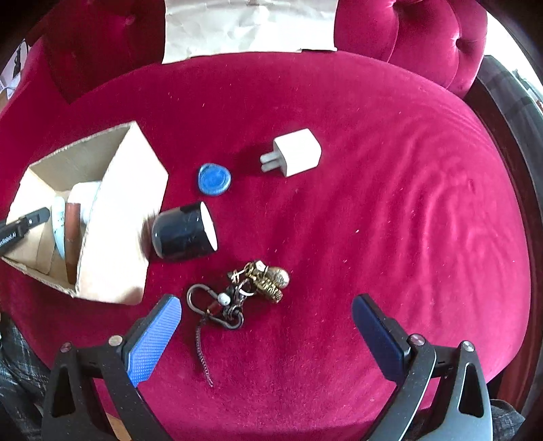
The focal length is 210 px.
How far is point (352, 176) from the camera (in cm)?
16.5
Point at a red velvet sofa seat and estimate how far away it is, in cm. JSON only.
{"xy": [373, 170], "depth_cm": 16.7}
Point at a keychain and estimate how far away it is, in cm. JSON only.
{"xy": [244, 292], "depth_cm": 13.5}
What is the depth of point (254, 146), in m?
0.174
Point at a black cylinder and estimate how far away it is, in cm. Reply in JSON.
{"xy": [183, 234], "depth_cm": 11.9}
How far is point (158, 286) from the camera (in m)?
0.140
